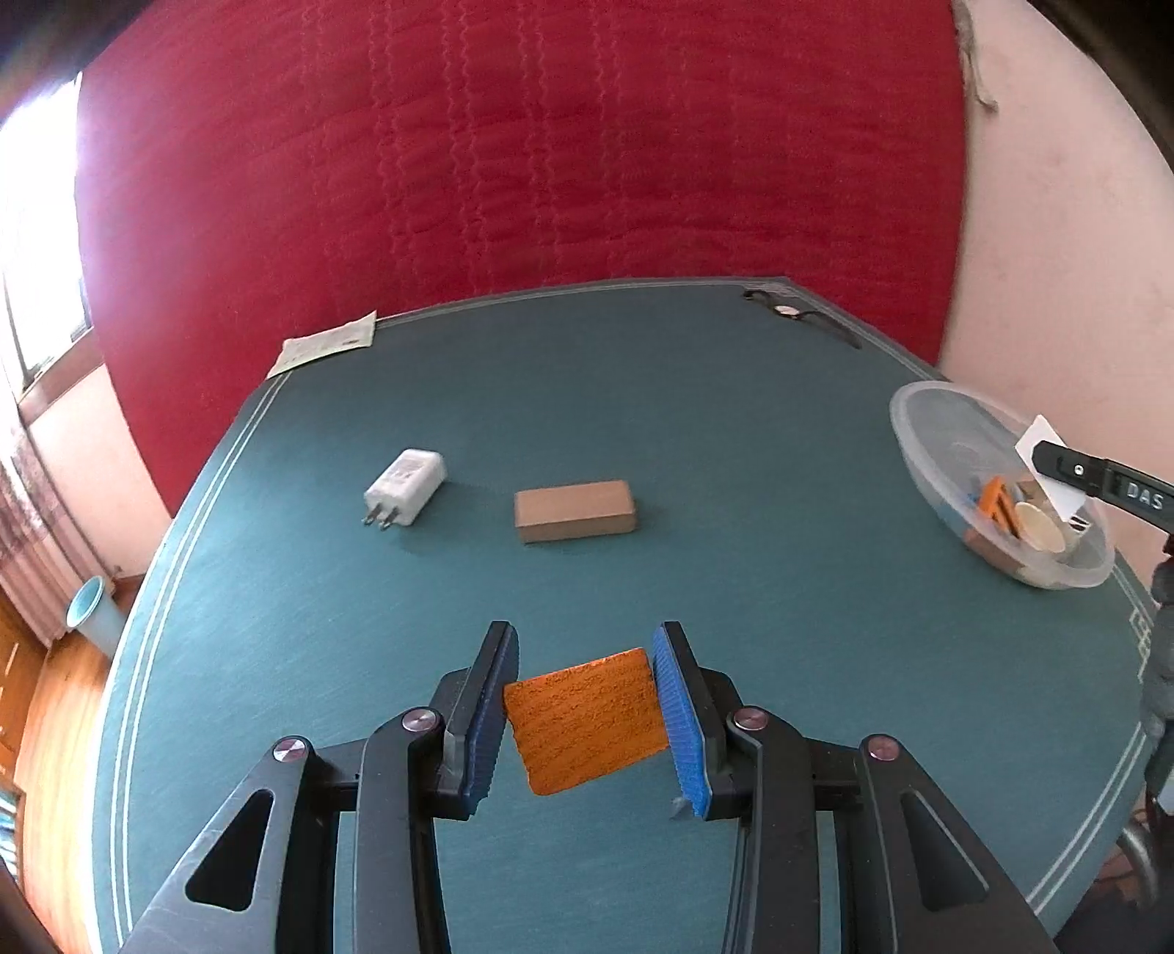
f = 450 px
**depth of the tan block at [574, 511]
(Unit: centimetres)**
22.8 centimetres

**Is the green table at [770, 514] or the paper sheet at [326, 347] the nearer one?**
The green table

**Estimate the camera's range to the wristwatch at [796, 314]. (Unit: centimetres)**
46.7 centimetres

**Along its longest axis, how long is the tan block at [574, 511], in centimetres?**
6.1 centimetres

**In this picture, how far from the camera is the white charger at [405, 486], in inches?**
9.2 inches

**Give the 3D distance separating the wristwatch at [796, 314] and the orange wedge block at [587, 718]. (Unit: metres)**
0.529 metres

